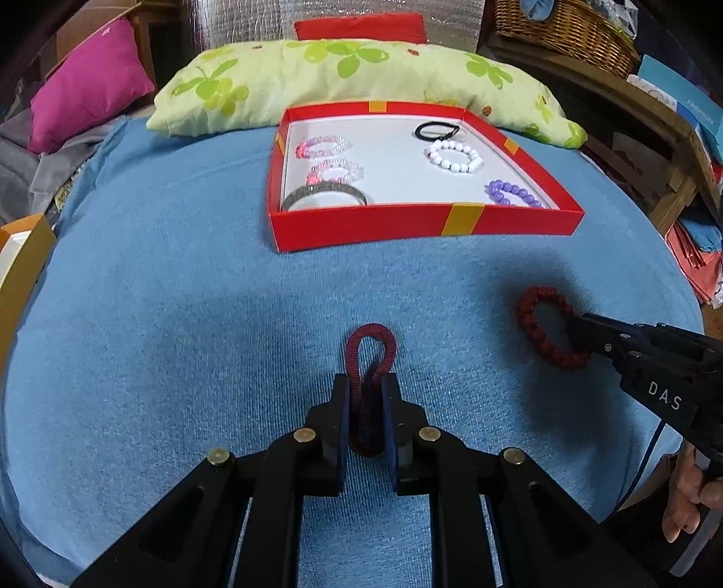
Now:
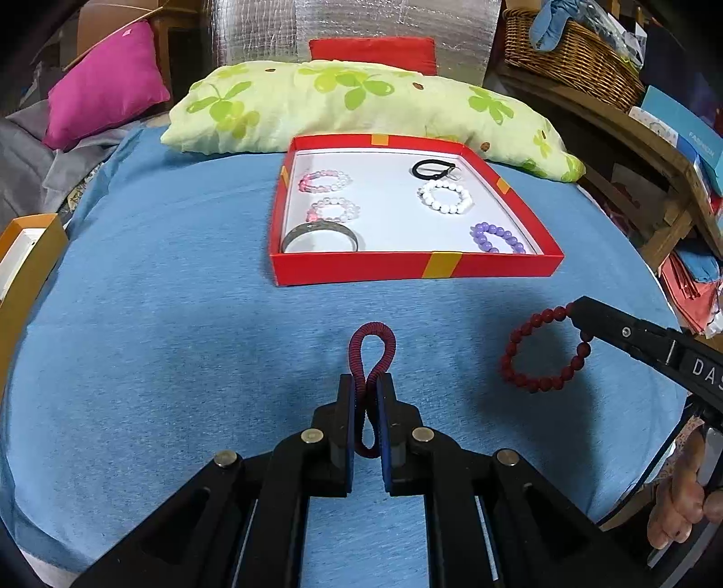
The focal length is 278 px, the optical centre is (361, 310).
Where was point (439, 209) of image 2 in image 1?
[449, 168]
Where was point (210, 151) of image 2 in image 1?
[199, 133]
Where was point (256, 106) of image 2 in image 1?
[244, 81]
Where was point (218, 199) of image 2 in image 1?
[209, 174]
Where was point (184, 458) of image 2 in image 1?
[179, 462]
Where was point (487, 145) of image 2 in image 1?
[488, 109]
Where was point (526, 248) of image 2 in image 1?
[543, 206]
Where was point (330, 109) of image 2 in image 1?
[323, 79]
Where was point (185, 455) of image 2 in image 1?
[181, 458]
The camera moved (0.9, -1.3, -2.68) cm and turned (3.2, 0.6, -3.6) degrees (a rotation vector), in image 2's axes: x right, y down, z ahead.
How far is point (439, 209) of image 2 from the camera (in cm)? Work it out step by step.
Match in image 1: (449, 168)
Lens distortion: too large to triangulate
Depth ≈ 27.3 cm
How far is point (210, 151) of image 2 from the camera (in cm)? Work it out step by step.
Match in image 1: (199, 133)
Lens distortion: too large to triangulate
Depth ≈ 34.5 cm
